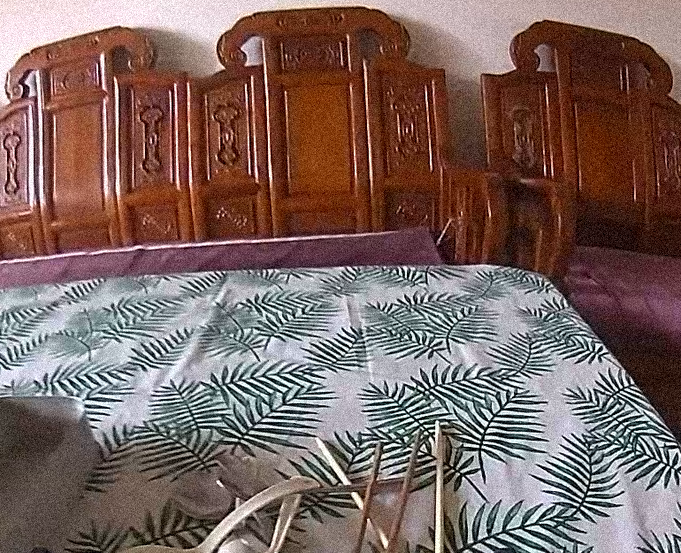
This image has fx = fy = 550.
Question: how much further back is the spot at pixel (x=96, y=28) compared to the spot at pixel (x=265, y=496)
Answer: approx. 1.10 metres

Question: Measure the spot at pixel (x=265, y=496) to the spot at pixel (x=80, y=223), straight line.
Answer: approx. 1.40 metres

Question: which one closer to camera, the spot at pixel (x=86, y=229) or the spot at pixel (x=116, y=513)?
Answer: the spot at pixel (x=116, y=513)

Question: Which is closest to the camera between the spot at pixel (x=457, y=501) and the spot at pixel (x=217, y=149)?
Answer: the spot at pixel (x=457, y=501)

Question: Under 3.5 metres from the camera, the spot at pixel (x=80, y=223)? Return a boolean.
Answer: true

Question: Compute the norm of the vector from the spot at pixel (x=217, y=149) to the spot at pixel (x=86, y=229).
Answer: approx. 0.46 metres

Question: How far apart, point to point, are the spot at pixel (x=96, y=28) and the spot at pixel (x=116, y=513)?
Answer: approx. 1.56 metres

